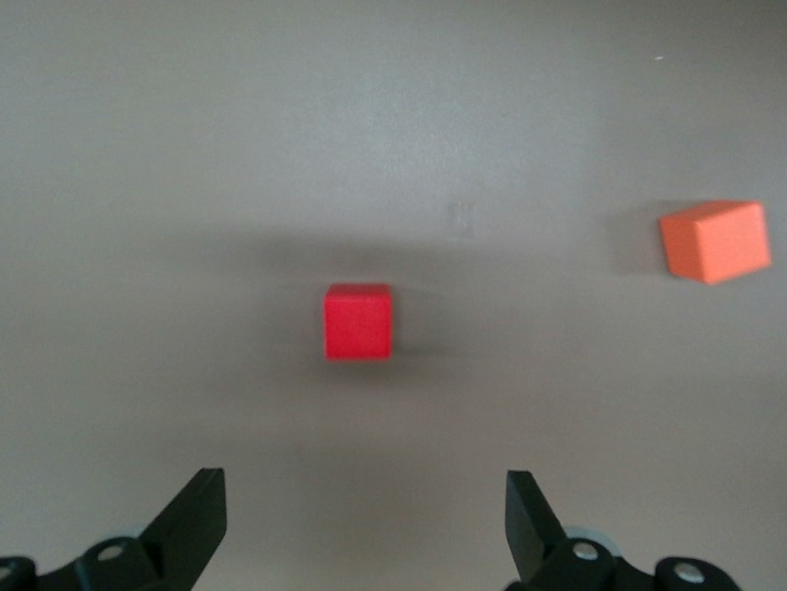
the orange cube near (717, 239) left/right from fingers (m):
right: 0.246
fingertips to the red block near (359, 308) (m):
left: 0.018, then up: 0.040, then forward: 0.193
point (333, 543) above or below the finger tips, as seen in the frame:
below
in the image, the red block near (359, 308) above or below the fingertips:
above
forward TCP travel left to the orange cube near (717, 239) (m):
0.194
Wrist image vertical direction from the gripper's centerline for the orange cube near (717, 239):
up
